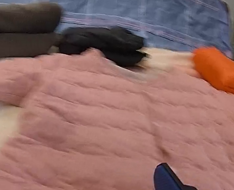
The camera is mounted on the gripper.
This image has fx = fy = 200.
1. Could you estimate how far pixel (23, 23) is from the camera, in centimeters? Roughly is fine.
About 46 cm.
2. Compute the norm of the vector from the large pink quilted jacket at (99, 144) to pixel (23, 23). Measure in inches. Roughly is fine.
About 15 in.
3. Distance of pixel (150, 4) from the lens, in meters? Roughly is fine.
About 1.13 m.
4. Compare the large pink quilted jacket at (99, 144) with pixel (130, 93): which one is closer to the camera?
The large pink quilted jacket at (99, 144).
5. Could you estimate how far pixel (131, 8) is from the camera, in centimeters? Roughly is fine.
About 110 cm.
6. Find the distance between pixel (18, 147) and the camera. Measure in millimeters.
About 191 mm.
